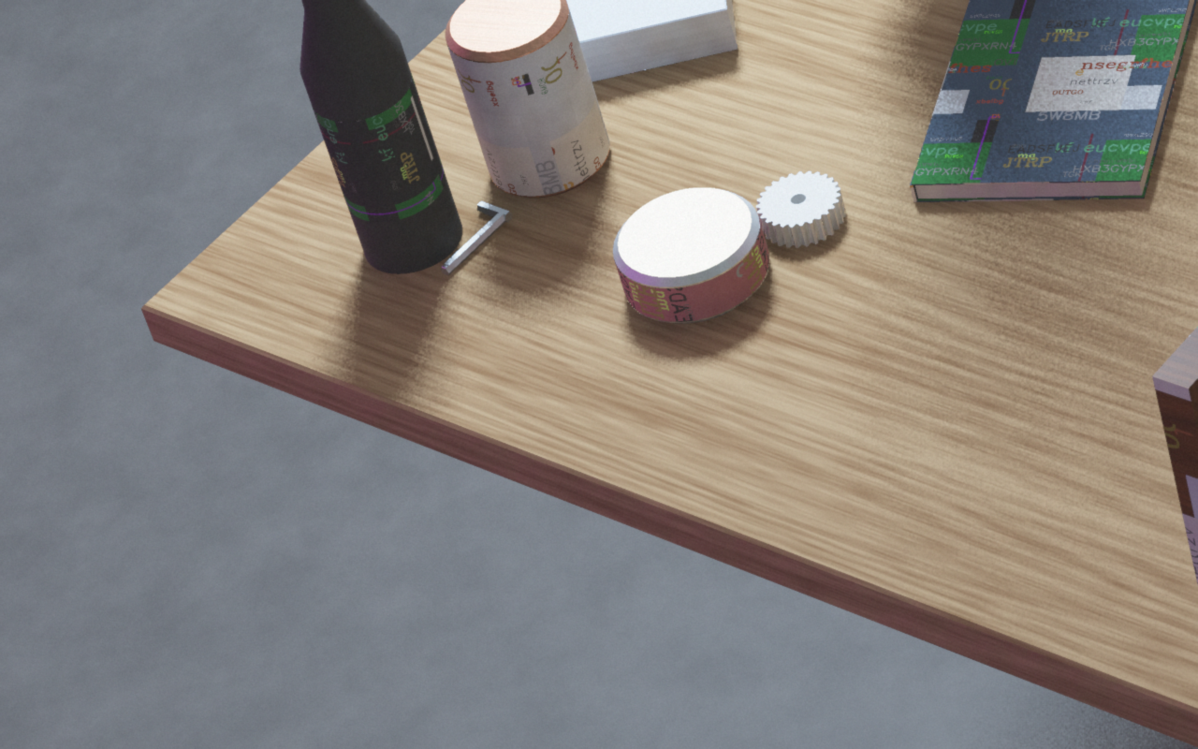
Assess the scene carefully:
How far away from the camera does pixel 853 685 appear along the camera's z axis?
338.4cm

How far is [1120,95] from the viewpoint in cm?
266.3

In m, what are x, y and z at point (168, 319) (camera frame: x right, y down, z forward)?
(-0.254, -0.032, 2.746)

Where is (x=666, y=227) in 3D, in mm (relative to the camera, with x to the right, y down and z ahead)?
(38, -83, 2637)

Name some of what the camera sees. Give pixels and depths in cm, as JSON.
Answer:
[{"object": "gear", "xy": [800, 209], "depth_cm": 265.1}]

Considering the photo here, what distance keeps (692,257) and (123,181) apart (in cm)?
153.5

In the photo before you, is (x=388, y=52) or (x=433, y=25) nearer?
(x=388, y=52)

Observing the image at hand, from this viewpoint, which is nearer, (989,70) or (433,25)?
(989,70)

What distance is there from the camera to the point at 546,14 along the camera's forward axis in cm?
268.9

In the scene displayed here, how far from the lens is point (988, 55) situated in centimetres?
272.0

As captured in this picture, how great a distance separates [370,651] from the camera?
3.537 metres

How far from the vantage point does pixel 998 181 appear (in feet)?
8.633

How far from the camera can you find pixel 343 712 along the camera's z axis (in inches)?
137.50

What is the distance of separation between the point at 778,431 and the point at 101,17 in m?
1.853

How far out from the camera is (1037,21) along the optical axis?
8.971ft

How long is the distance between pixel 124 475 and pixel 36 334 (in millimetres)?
223

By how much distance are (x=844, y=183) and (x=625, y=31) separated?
19.1 cm

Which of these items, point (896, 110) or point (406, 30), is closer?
point (896, 110)
